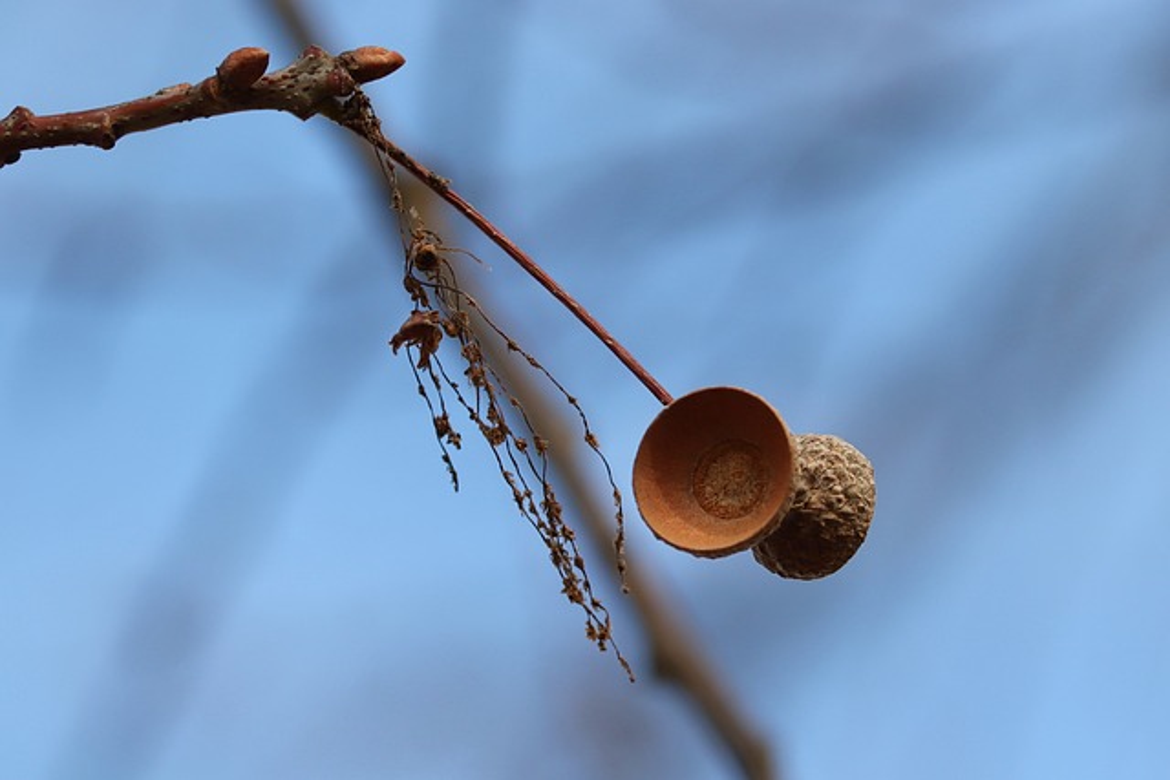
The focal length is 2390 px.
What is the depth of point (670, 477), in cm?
23.6
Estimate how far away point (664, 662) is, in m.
0.282
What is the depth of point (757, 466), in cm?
23.8
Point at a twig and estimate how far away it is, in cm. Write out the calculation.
Position in the image: (510, 251)
Edge pixels: (342, 123), (668, 393)
Size in the image = √((668 - 342)² + (393 - 123)²) = 423 px
Physical size ≈ 3.8 cm
Depth = focal length × physical size / size in the image = 2390 × 3.8 / 423 = 21.5 cm
